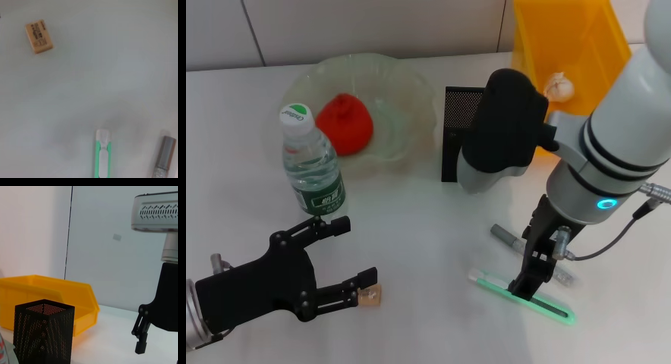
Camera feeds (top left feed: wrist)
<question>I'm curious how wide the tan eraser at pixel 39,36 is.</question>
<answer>0.8 inches</answer>
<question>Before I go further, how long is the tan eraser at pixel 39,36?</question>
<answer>1.3 inches</answer>
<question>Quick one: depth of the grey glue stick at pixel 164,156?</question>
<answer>9.0 inches</answer>
